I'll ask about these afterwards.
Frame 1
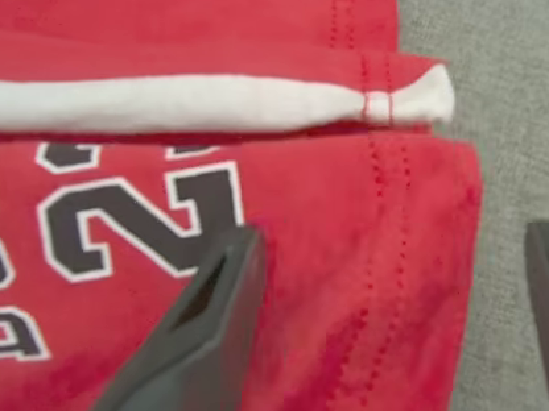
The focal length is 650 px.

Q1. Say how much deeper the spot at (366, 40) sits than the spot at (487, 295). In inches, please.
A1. 1.0

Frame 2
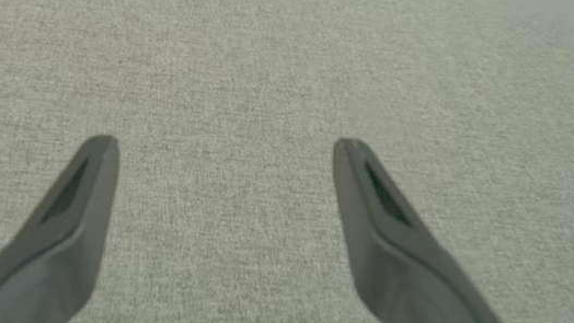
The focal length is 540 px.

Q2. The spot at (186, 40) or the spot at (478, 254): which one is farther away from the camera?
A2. spot at (186, 40)

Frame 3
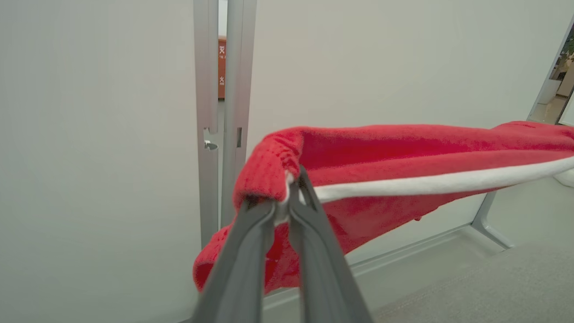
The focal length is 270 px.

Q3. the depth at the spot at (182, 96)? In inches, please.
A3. 14.1

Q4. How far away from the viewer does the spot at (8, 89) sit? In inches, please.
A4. 10.7

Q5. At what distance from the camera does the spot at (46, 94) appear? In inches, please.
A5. 11.4

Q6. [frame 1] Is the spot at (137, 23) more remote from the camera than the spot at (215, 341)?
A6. yes

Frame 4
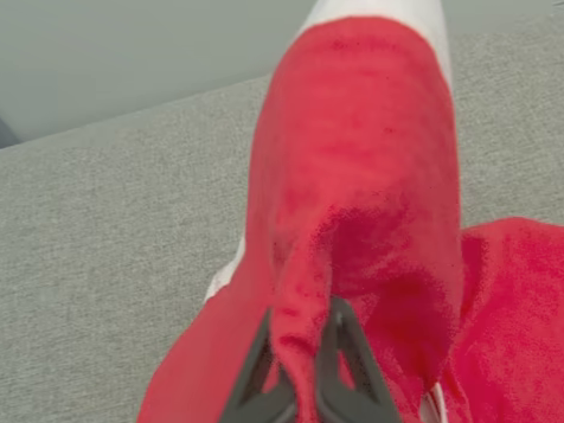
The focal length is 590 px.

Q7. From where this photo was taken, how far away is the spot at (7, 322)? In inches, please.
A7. 10.5

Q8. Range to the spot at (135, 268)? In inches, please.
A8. 10.8

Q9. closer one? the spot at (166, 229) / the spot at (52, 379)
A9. spot at (52, 379)

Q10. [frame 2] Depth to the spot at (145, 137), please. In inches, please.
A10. 8.1

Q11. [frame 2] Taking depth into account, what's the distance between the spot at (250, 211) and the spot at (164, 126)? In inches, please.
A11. 2.0

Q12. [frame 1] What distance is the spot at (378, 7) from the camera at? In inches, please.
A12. 6.5

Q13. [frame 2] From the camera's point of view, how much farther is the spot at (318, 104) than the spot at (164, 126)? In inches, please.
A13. 1.5

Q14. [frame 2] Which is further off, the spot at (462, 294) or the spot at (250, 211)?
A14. spot at (250, 211)

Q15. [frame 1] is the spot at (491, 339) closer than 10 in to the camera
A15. yes

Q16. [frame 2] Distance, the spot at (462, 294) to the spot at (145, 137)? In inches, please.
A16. 6.1

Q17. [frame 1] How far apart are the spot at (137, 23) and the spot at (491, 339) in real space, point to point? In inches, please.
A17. 4.3

